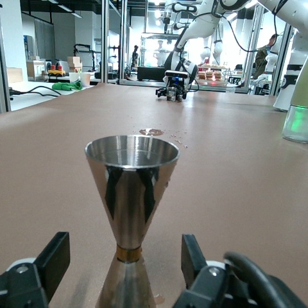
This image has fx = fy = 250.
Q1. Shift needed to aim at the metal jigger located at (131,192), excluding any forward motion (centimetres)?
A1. Right: 0.7 centimetres and up: 5.0 centimetres.

